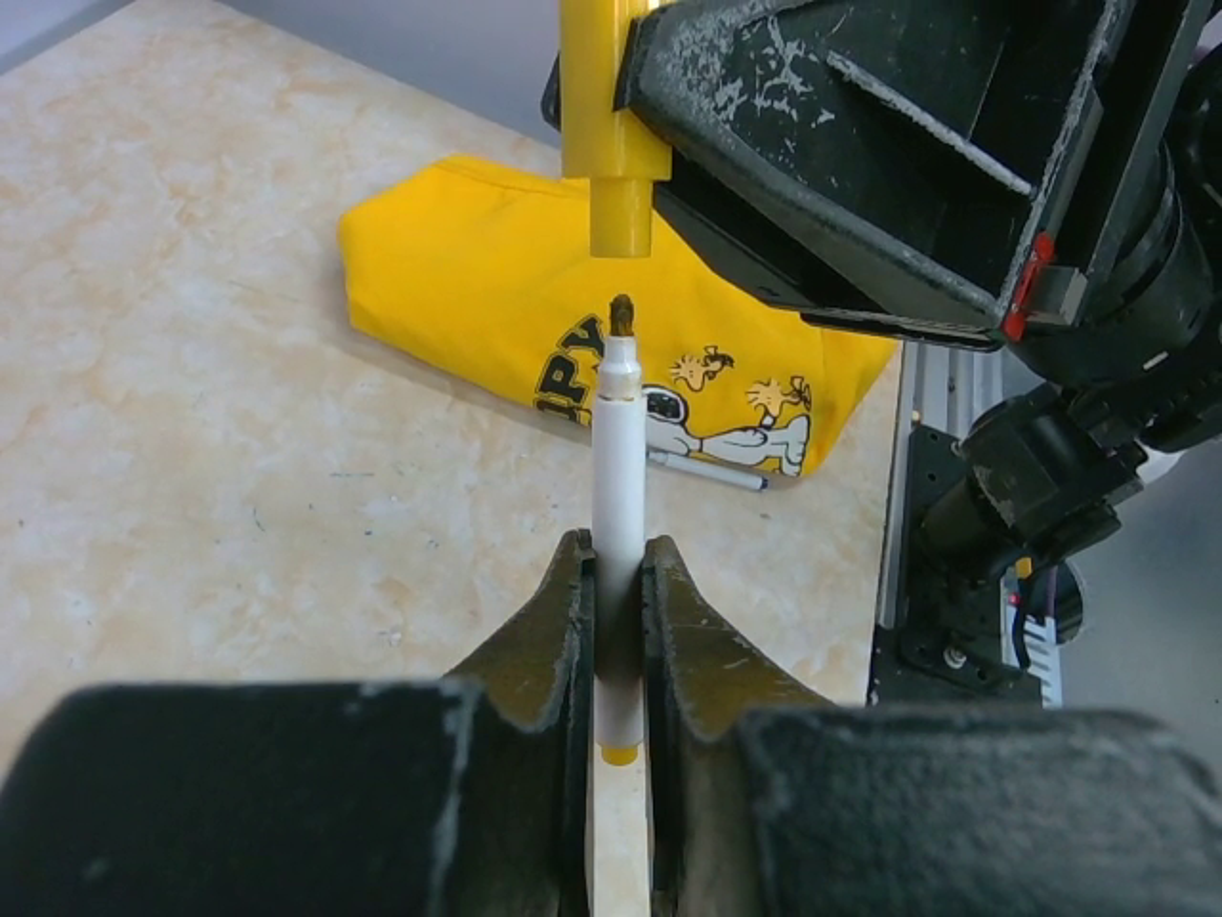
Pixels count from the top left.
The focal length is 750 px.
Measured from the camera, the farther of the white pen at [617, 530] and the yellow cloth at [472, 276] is the yellow cloth.
